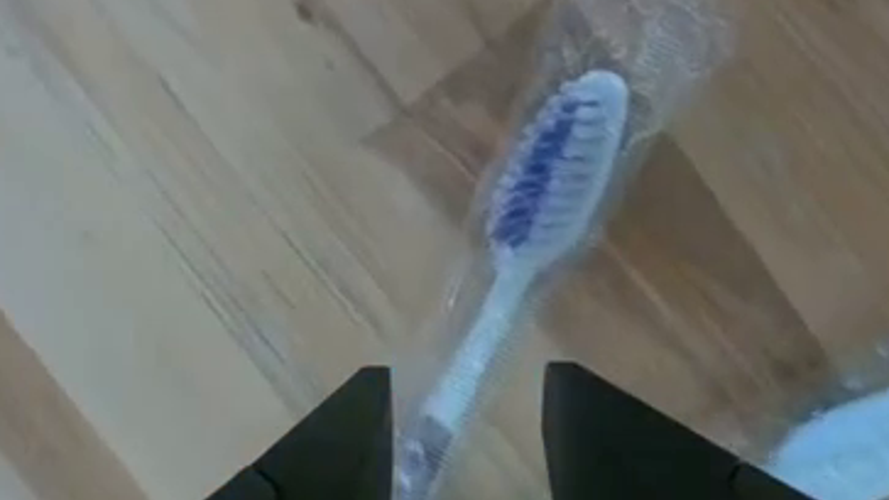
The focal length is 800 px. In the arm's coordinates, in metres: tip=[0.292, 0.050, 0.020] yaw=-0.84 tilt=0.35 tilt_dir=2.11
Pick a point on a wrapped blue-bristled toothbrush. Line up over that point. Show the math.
Wrapped blue-bristled toothbrush: pixel (508, 265)
Where the gripper would land: (521, 311)
Error right in the picture ≈ -0.002 m
Error up in the picture ≈ 0.008 m
Picture right, in the arm's axes = (cos(yaw), sin(yaw)) = (cos(-0.84), sin(-0.84)) = (0.667, -0.745)
Picture up, in the arm's axes = (-sin(yaw), cos(yaw)) = (0.745, 0.667)
Move = error right * picture right + error up * picture up = -0.002 * (0.667, -0.745) + 0.008 * (0.745, 0.667) = (0.005, 0.007) m
Target = tip + move = (0.292, 0.050) + (0.005, 0.007) = (0.297, 0.057) m
Length of the move = sqrt(0.005^2 + 0.007^2) = 0.009 m
Already lined up (within 0.02 m)? 0.009 < 0.02, so yes
